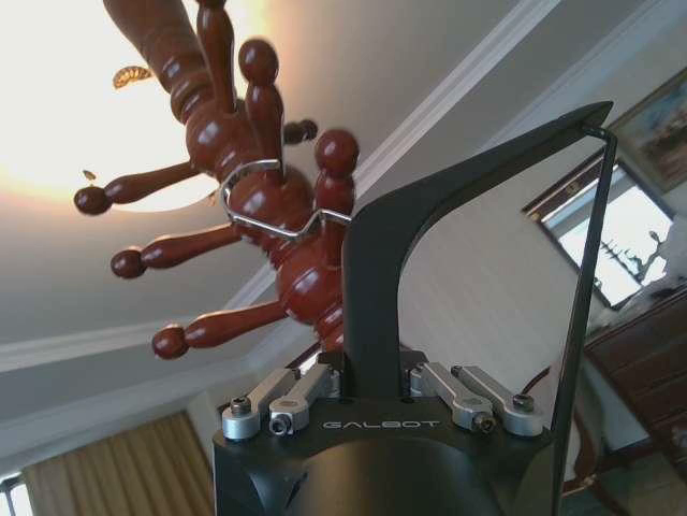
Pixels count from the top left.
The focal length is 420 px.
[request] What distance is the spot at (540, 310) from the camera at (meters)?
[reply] By my estimate, the spot at (540, 310) is 3.1 m from the camera.
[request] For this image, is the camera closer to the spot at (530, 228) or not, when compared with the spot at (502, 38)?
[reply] no
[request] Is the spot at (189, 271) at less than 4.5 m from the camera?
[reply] yes
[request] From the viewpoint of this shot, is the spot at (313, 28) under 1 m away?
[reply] no
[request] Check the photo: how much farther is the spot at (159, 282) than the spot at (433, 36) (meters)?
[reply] Relative to the camera, the spot at (159, 282) is deeper than the spot at (433, 36) by 0.5 m.
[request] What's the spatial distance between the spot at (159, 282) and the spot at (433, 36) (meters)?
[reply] A straight line from the spot at (159, 282) to the spot at (433, 36) would be 2.0 m long.
